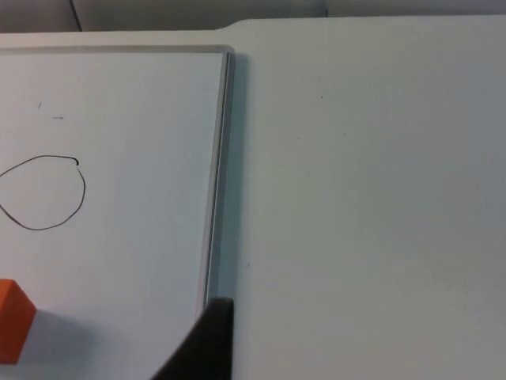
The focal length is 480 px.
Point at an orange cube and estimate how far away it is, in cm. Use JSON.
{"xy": [18, 310], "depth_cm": 38.7}
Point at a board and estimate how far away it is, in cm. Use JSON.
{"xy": [113, 131], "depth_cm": 56.1}
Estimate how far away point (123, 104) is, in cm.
59.1
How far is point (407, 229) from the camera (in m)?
0.460
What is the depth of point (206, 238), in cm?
45.9
